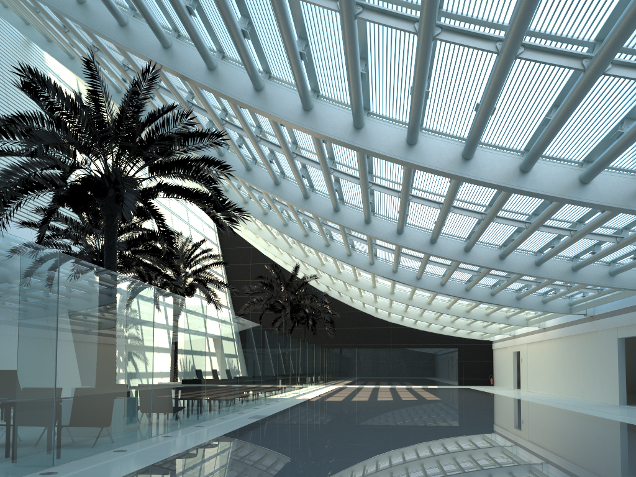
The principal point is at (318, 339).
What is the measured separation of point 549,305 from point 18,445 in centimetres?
1898

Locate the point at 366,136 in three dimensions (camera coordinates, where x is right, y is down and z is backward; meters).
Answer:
(0.83, -3.45, -9.23)

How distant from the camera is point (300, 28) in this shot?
25.3ft

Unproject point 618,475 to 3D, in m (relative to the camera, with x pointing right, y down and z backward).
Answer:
(3.55, 1.61, -6.39)

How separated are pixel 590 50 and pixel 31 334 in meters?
7.15

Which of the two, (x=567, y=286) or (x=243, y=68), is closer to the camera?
(x=243, y=68)

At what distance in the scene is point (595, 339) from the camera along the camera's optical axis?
66.4ft

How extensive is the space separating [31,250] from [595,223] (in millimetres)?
9822

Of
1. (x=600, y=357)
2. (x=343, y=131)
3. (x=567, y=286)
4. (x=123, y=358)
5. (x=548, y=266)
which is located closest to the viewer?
(x=123, y=358)

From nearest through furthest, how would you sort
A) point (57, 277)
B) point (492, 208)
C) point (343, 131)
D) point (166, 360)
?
point (57, 277) → point (343, 131) → point (166, 360) → point (492, 208)

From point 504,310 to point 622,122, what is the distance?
20.3 m

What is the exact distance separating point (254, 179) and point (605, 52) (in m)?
11.4

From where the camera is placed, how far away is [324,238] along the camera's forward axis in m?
20.3

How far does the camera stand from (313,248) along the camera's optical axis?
857 inches

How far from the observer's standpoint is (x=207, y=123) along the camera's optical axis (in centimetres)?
1445

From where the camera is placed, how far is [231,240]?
41.5 meters

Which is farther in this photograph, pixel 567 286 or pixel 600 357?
pixel 600 357

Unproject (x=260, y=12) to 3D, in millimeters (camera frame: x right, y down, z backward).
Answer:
(-820, -4667, -7724)

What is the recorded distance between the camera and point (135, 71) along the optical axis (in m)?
13.2

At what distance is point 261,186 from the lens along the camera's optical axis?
51.5 ft

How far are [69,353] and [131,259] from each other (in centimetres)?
1105

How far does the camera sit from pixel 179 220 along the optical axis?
3290 cm

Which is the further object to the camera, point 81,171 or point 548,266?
point 81,171
